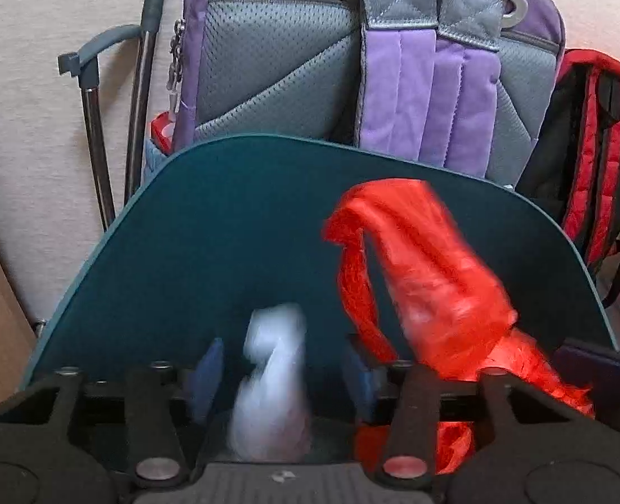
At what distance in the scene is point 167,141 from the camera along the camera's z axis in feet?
1.192

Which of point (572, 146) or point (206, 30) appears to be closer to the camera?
point (206, 30)

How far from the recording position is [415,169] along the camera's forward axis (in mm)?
240

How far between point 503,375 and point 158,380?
0.084 metres

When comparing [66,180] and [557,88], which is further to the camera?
[66,180]

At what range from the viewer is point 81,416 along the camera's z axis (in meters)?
0.079

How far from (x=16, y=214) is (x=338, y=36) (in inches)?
21.38

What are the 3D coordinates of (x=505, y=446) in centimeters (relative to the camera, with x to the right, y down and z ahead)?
(3.5, 3.4, 6.4)

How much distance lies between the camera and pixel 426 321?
12.3 centimetres

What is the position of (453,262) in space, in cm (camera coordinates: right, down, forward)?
(4.3, 0.3, 12.3)

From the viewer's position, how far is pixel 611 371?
132 millimetres

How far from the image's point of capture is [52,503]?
0.045m

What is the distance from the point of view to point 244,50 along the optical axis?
0.766ft

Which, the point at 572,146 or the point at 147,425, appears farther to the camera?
the point at 572,146

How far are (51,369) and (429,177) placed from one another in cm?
21.6

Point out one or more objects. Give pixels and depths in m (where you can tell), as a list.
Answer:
- purple backpack (371, 54): 0.222 m
- grey wad (273, 392)
- teal bin (231, 229): 0.255 m

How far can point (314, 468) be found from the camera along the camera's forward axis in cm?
6.2

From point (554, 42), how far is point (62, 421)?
0.372 metres
